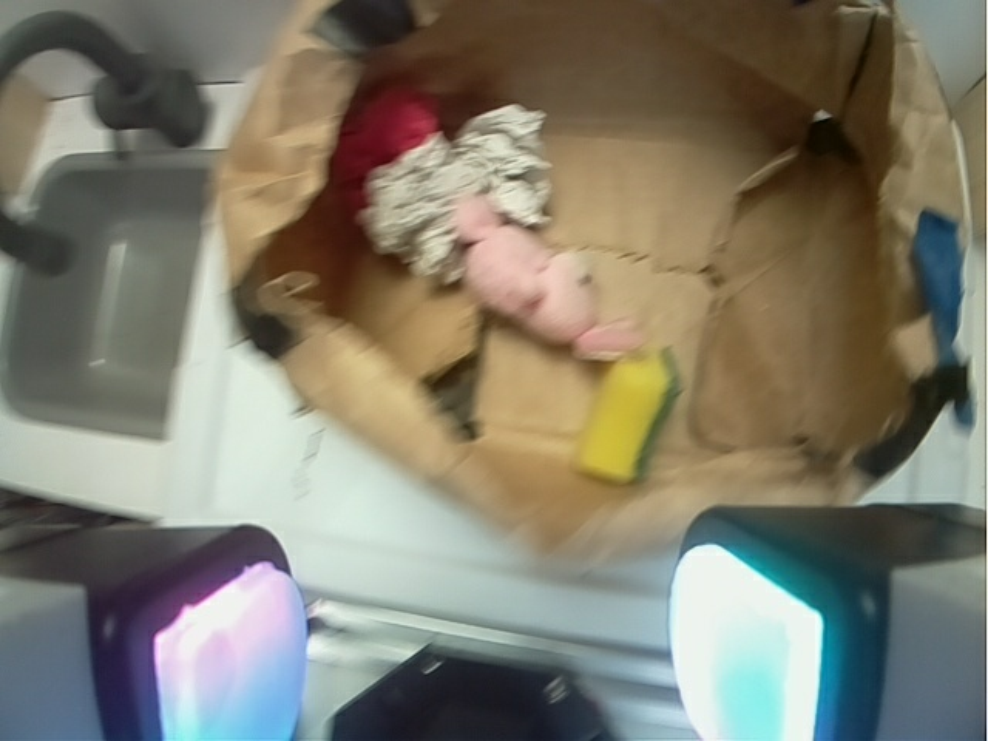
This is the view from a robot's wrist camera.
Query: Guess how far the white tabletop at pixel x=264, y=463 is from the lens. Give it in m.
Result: approx. 0.274 m
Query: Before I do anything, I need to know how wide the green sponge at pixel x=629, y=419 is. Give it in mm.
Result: approx. 28 mm
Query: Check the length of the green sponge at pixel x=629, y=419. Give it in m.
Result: approx. 0.059 m
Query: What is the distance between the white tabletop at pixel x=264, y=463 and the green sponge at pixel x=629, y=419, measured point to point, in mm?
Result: approx. 191 mm
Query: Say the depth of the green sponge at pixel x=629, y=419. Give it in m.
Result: approx. 0.209 m
